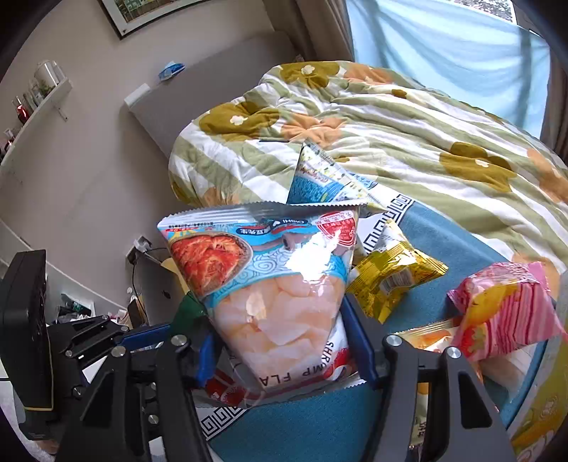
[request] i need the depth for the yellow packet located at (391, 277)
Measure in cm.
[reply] 17.2cm
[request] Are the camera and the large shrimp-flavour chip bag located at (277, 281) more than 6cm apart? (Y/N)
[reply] Y
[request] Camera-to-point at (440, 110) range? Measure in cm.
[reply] 55.7cm
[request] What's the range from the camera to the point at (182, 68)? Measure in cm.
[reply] 67.5cm
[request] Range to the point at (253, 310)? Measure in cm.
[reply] 8.0cm
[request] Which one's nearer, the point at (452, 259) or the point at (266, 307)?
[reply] the point at (266, 307)
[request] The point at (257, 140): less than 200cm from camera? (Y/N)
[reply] Y
